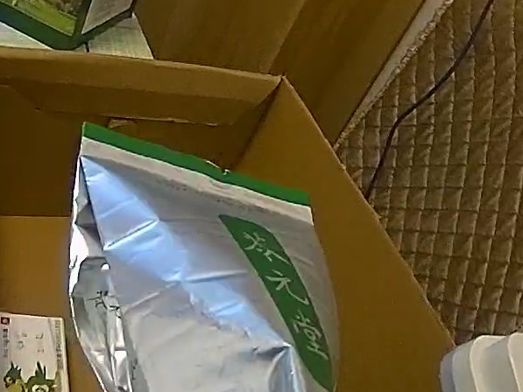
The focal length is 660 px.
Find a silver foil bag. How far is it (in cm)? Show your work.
Pixel: (195, 267)
Endpoints: (95, 372), (334, 372)
Span in pixels = 334 - 95 = 239 px
Actual span ~ 5.3 cm
Distance from the camera = focal length * actual span / span in pixels = 660 * 5.3 / 239 = 14.6 cm
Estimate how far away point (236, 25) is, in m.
0.812
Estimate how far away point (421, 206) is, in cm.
82.1
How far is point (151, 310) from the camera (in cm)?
14.5
